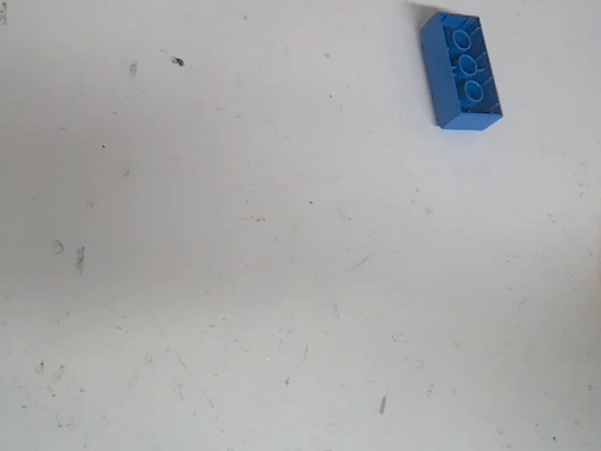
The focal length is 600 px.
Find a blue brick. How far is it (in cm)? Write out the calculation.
Location: (451, 39)
Edge pixels: (447, 13), (471, 129)
Span in the image = √((471 − 447)² + (129 − 13)²) = 118 px
True span ≈ 7.1 cm
Distance from the camera = focal length × true span / span in the image = 600 × 7.1 / 118 = 36.1 cm
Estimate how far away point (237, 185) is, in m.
0.30
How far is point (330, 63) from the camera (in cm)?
34.3
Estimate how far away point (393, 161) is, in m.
0.34
